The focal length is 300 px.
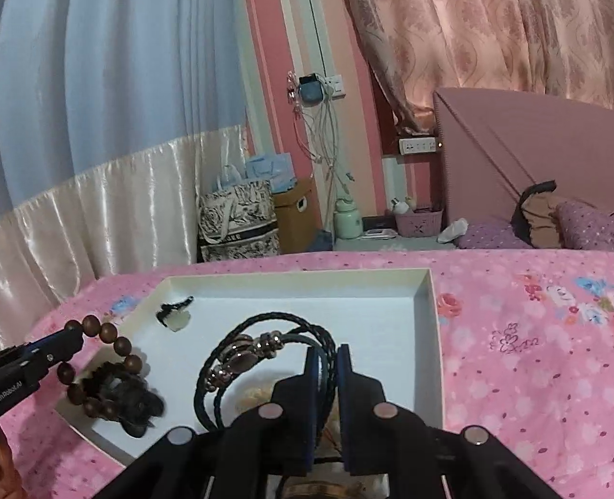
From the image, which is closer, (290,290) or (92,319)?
(92,319)

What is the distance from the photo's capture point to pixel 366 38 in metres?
0.85

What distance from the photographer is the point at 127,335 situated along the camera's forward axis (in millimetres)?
285

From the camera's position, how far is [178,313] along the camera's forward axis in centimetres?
32.1

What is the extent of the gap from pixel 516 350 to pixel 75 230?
0.73m

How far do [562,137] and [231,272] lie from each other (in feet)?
4.02

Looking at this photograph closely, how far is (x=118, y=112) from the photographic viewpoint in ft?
1.79

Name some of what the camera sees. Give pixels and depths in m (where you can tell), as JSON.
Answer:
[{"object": "dark tassel", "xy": [133, 401], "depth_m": 0.174}, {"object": "black braided cord bracelet", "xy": [253, 346]}]

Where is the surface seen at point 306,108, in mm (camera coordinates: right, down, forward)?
(-8, -557, 1079)

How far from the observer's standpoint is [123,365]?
0.24 meters

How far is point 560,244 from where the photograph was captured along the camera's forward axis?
0.66 m

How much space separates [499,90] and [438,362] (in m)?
1.11

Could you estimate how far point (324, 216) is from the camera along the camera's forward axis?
1.26 metres

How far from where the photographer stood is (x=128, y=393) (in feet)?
0.58

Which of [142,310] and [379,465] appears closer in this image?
[379,465]

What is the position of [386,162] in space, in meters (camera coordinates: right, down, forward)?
(0.304, -0.343, 1.098)

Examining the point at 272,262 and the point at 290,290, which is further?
the point at 272,262

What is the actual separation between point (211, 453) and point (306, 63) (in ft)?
4.00
